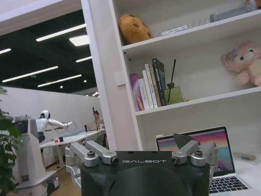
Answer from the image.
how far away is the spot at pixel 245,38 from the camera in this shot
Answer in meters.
0.945 m
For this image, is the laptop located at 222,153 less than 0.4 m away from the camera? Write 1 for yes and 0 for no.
0
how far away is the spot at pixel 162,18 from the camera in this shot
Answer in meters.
1.035 m
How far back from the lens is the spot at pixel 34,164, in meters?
2.450 m
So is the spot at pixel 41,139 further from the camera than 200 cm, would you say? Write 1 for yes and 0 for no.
1
